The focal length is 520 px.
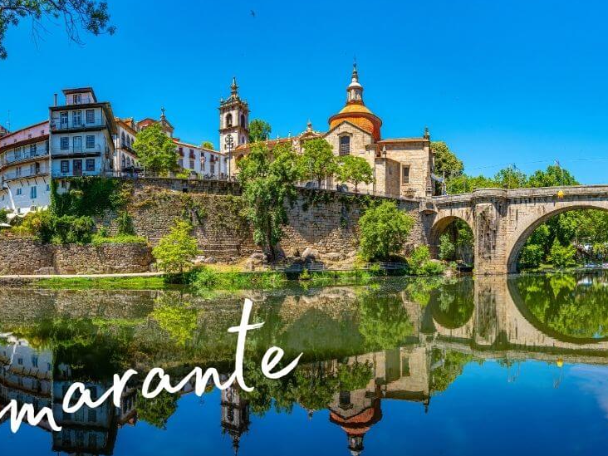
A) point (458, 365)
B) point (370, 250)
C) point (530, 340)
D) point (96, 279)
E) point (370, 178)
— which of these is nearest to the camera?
point (458, 365)

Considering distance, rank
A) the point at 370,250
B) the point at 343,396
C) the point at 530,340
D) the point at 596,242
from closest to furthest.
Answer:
the point at 343,396 → the point at 530,340 → the point at 370,250 → the point at 596,242

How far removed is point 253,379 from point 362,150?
2042 inches

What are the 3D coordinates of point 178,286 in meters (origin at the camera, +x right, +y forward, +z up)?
(-8.90, 37.15, -4.11)

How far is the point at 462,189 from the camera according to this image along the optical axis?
227ft

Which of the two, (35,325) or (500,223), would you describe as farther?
(500,223)

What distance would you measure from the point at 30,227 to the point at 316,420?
39806 millimetres

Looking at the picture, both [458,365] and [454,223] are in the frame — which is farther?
[454,223]

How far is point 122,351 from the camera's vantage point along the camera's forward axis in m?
15.7

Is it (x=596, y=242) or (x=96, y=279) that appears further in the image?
(x=596, y=242)

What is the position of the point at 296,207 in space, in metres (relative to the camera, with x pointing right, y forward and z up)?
(-0.67, 50.39, 2.01)

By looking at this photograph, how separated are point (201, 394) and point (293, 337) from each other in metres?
6.32

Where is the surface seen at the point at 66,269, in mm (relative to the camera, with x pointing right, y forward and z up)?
(-18612, 41382, -3257)

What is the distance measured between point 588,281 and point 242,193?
105ft

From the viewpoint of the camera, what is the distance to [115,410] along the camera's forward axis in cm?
1068

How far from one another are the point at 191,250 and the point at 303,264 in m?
11.5

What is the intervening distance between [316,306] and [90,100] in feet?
110

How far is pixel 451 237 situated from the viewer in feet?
207

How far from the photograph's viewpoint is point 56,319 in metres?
22.4

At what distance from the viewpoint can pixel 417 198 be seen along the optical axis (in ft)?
196

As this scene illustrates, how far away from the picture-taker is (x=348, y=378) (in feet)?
42.3

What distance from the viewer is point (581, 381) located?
43.5 ft

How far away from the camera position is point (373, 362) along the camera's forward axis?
1453cm
